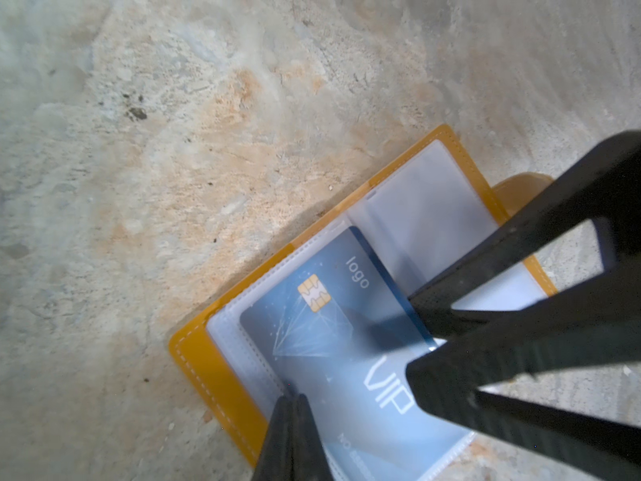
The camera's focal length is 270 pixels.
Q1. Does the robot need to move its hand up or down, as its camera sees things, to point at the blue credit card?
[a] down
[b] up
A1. [b]

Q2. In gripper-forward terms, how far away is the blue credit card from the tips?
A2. 17 millimetres

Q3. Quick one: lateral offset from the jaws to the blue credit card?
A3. right 8 millimetres

